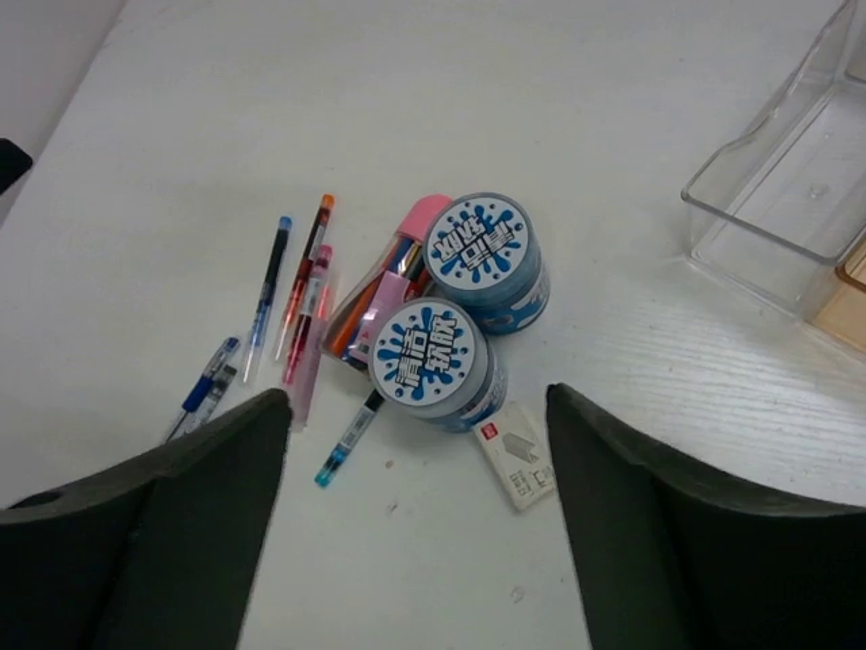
* **the round blue tin at (482, 251) tip-to-tip length:** 8.7 centimeters
* **object width the round blue tin at (482, 251):** 5.9 centimeters
* **Euclidean distance the organizer at (777, 199) to the round blue tin at (482, 251):** 18.7 centimeters
